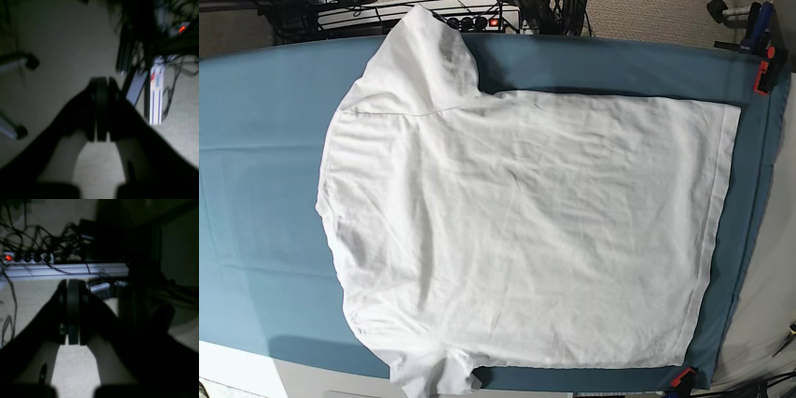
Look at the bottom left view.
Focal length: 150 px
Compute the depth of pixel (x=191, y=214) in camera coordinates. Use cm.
It's roughly 40.1 cm from the lens.
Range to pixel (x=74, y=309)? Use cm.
Pixel (x=74, y=309) sits about 9.0 cm away.
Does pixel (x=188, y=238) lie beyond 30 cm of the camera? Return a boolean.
True
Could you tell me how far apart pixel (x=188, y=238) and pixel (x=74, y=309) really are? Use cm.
Approximately 42.3 cm.
